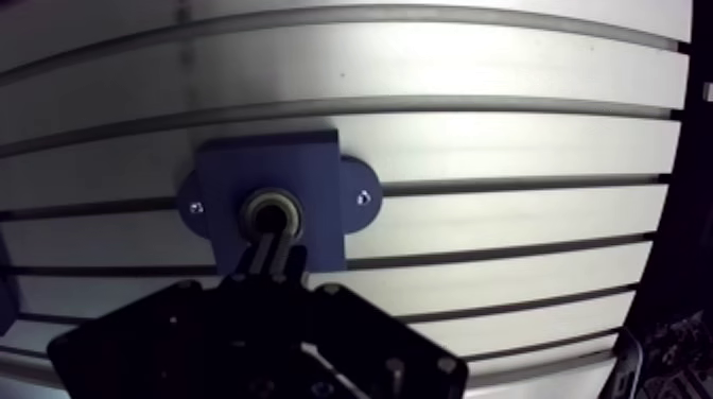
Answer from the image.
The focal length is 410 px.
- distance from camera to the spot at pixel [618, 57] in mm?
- About 202 millimeters.
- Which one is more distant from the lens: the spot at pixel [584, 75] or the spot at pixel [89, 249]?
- The spot at pixel [89, 249].
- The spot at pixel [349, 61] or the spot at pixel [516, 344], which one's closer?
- Looks like the spot at pixel [349, 61].
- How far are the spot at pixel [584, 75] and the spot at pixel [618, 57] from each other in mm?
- About 31 millimeters.
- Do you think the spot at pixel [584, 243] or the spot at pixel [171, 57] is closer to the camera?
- Going with the spot at pixel [171, 57].
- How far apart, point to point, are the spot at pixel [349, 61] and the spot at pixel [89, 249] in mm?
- I get 216 millimeters.
